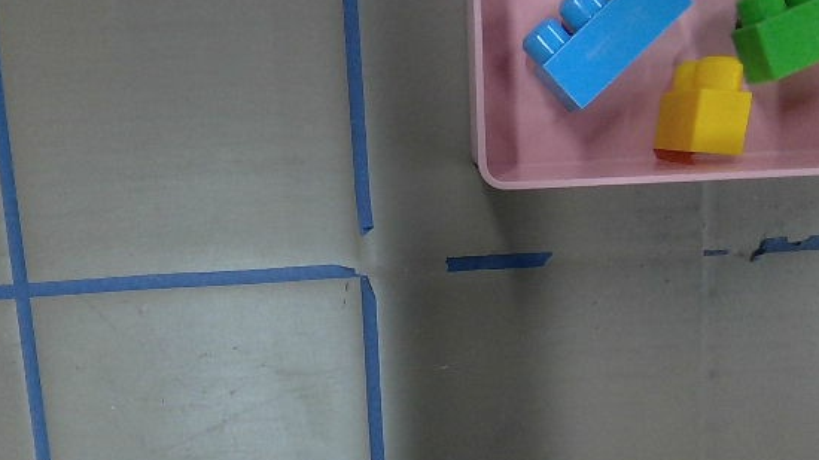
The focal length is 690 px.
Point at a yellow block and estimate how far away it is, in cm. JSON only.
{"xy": [706, 106], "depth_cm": 41.0}
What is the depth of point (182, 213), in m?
0.47
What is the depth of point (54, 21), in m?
0.45
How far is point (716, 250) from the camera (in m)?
0.49
